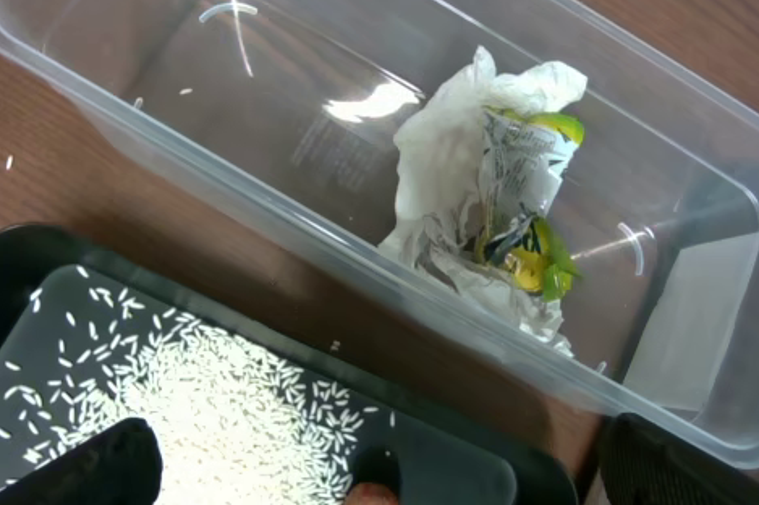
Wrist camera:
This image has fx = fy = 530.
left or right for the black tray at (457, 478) right
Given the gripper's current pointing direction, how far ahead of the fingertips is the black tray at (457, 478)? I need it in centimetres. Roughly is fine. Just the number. 11
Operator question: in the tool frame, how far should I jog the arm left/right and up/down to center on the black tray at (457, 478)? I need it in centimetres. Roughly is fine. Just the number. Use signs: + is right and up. 4, -14
